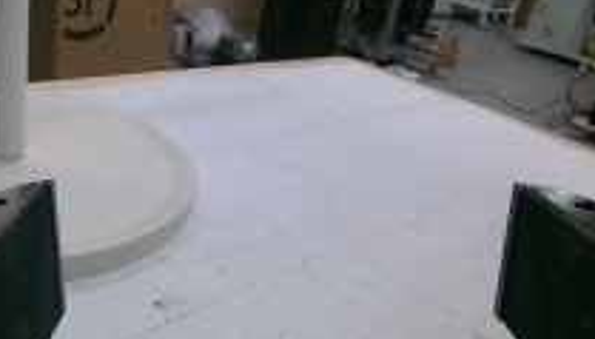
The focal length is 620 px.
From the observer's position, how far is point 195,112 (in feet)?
1.576

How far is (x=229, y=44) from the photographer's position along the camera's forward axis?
8.682 ft

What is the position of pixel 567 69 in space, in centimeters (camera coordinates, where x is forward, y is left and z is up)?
(487.1, -198.1, 73.4)

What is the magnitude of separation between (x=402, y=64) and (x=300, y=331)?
3645mm

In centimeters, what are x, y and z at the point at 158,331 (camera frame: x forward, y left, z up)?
(24.1, 5.6, -6.5)

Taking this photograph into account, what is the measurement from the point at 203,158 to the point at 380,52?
11.235 ft

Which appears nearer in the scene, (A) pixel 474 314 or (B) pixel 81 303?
(B) pixel 81 303

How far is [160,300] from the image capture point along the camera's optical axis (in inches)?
10.17

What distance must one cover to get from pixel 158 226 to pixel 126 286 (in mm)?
40

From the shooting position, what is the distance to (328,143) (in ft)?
1.585

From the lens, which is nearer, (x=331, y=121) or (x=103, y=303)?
(x=103, y=303)

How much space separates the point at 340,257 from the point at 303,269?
27 millimetres

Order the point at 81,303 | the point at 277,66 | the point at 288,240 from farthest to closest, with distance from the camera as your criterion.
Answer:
1. the point at 277,66
2. the point at 288,240
3. the point at 81,303

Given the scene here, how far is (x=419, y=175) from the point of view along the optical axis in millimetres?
468

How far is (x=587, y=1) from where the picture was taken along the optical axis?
5131 mm

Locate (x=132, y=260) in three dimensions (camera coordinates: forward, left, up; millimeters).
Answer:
(278, 77, -42)

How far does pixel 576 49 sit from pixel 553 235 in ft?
18.745

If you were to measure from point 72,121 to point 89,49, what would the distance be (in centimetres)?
161.2

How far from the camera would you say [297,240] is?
335 mm

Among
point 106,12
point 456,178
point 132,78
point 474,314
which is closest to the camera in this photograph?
point 474,314

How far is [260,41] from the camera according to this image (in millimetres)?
3385

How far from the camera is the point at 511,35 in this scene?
568.3 centimetres

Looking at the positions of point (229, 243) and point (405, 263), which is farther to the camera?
point (405, 263)
